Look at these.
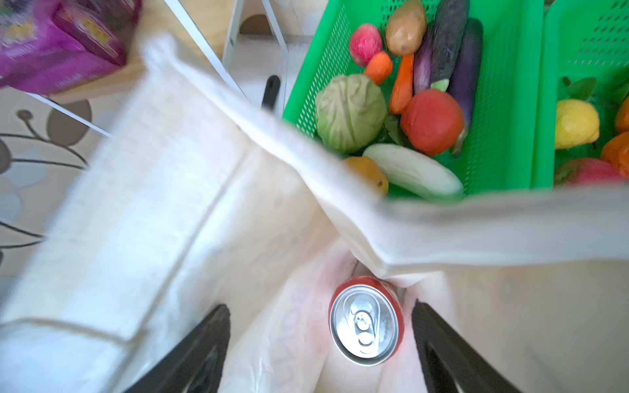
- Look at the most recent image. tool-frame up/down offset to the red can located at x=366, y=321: 82 millimeters down.
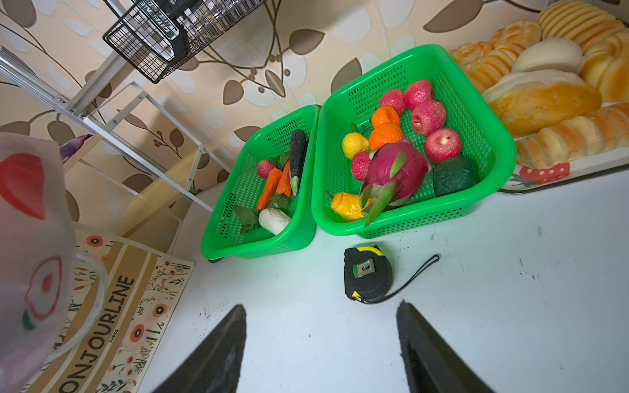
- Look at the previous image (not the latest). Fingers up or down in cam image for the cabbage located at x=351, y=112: Up.
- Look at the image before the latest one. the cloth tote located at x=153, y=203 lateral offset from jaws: 52 millimeters to the left.
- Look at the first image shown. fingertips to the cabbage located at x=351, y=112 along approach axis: 216 millimeters.
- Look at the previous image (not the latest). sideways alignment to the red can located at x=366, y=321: 37 millimeters to the right.
